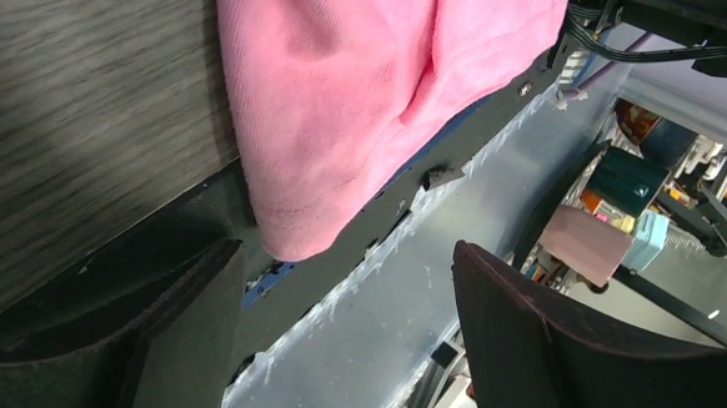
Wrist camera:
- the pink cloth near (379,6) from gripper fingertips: 7 cm
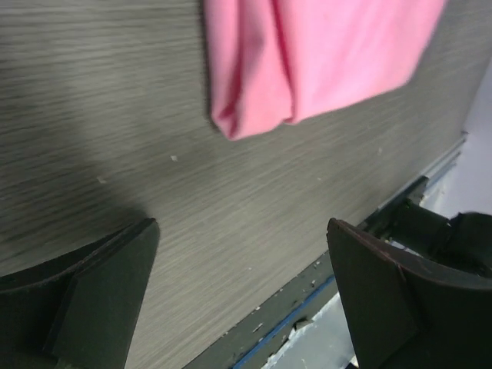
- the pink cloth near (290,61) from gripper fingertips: 8 cm
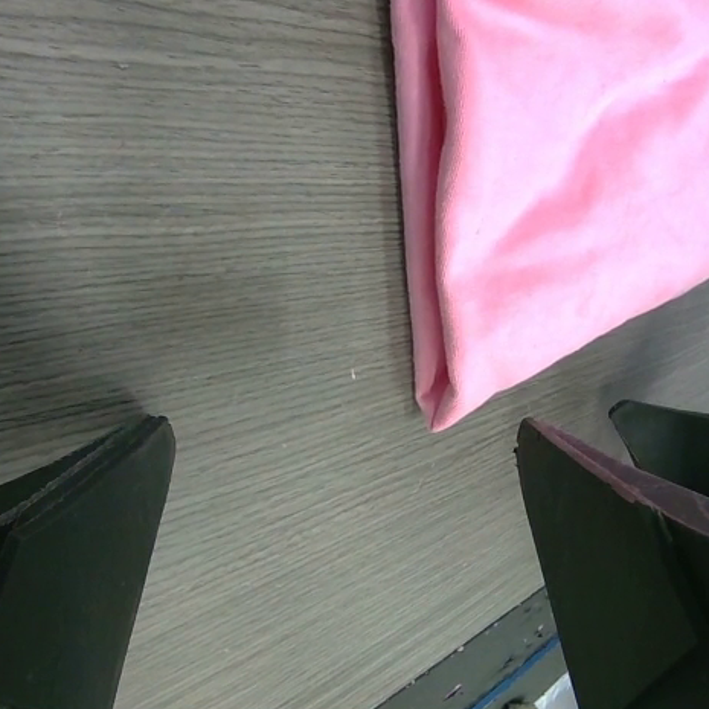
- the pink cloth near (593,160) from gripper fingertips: 14 cm
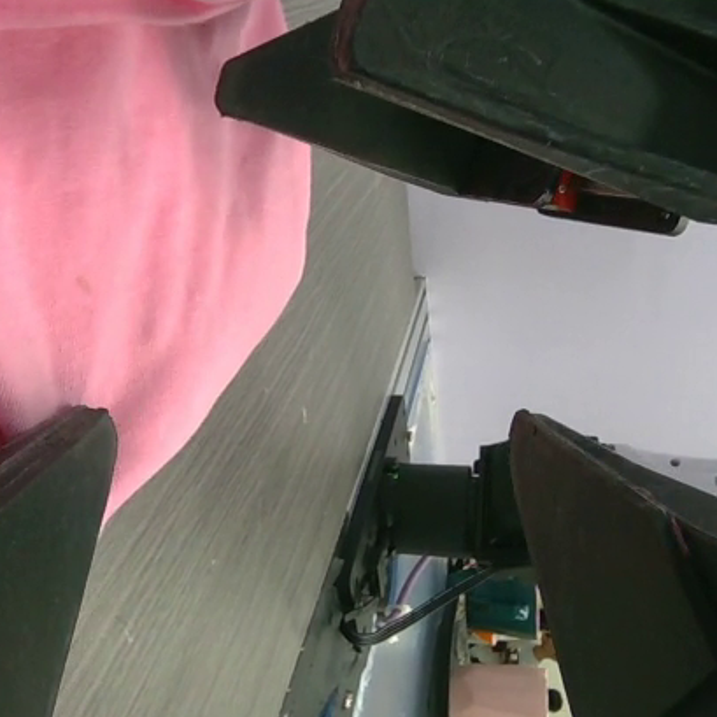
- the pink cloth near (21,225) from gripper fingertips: 7 cm
